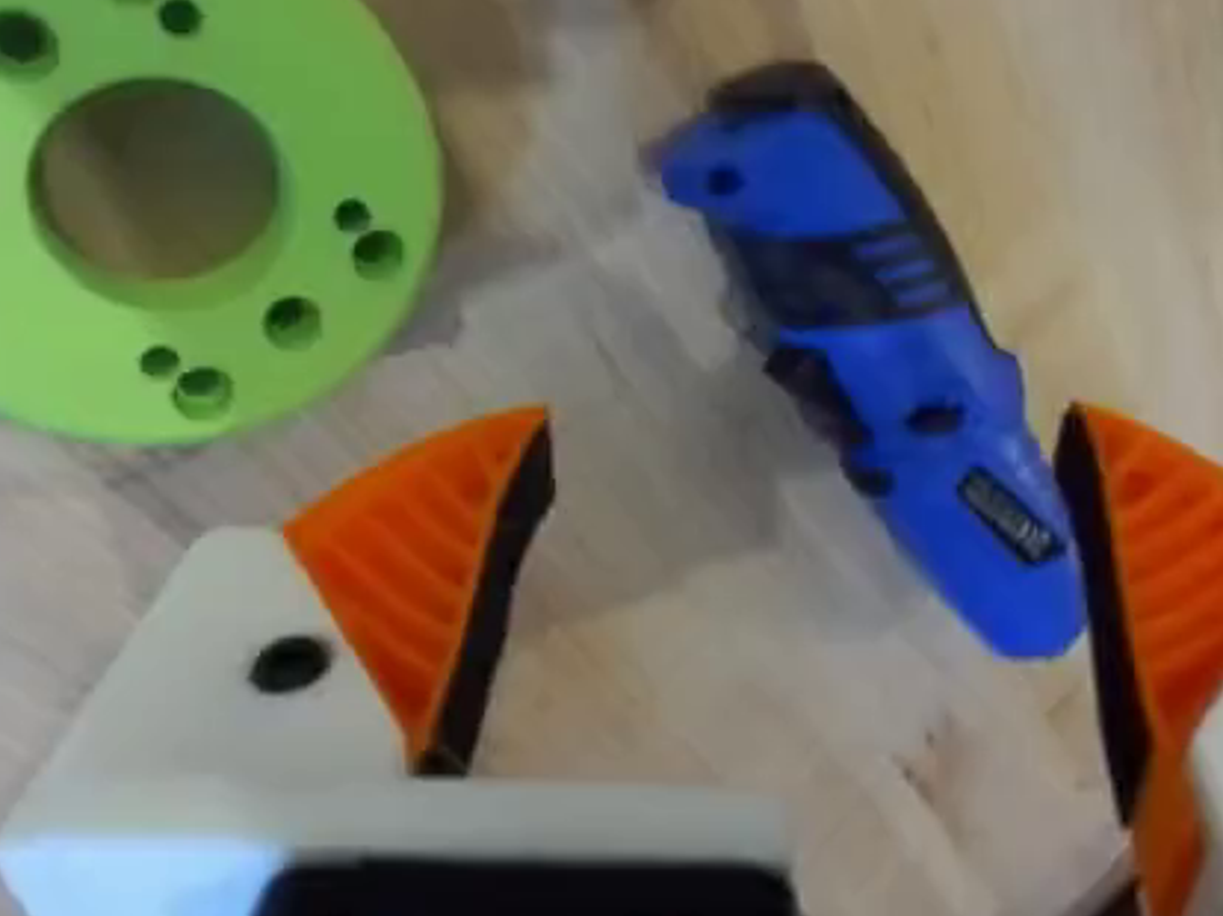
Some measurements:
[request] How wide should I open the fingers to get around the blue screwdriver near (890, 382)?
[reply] 0.046 metres
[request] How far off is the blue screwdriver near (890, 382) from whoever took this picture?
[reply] 0.253 metres
